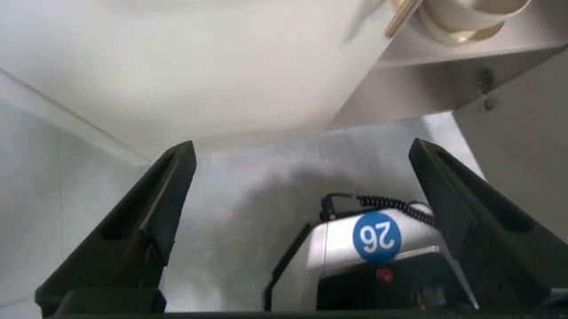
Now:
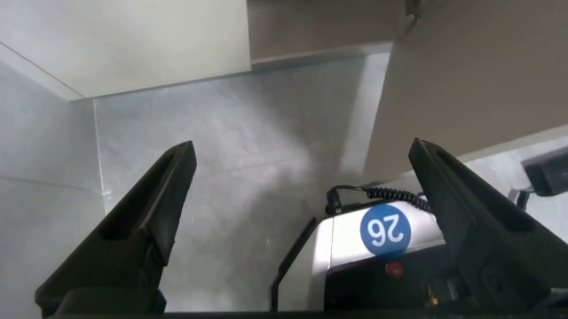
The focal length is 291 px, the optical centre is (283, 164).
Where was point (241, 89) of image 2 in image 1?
[300, 149]
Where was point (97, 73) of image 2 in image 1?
hidden
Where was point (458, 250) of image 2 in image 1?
on the gripper
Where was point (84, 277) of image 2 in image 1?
on the gripper
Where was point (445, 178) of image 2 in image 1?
on the gripper
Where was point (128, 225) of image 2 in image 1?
on the gripper
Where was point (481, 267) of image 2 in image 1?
on the gripper
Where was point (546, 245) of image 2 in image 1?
on the gripper
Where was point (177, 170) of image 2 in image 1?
on the gripper
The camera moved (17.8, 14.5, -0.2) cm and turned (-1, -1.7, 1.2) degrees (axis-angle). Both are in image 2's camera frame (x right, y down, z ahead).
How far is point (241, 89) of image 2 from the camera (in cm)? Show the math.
Same point in image 1: (300, 149)
Lens distortion: small
Without the rotation = (300, 149) rotated by (1, 1.7, -1.2) degrees = (308, 143)
Disparity in x = 308 - 241 = 67 px
Pixels from centre = 308 - 283 = 25 px
Depth = (focal length * move right - pixels from centre * move ahead) / disparity = (291 * 17.8 - 25 * (-0.2)) / 67 = (5179.8 - (-5)) / 67 = 5184.8 / 67 = 77.4 cm
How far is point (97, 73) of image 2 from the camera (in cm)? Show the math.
Same point in image 1: hidden, so can't triangulate
Estimated depth ~ 52.5 cm
